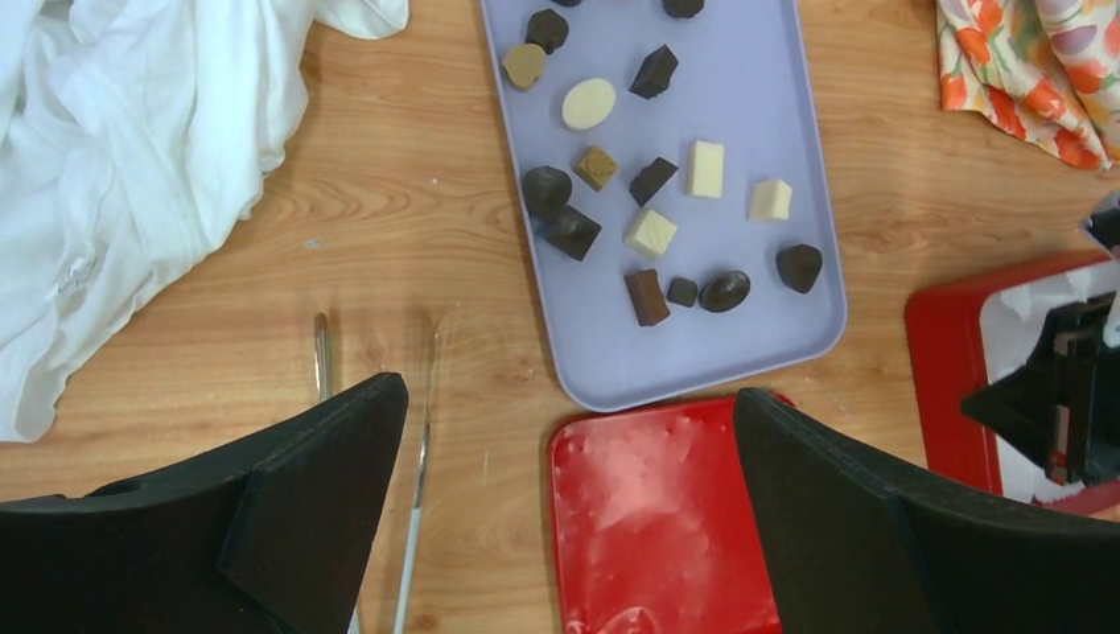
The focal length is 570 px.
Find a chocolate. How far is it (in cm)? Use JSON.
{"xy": [651, 309], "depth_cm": 36.9}
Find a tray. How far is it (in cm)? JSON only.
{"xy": [659, 548], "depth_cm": 39.6}
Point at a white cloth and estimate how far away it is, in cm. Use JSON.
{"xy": [153, 93], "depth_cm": 25.8}
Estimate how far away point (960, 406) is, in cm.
39.6
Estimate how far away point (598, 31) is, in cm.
37.5
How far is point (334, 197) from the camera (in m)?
0.342
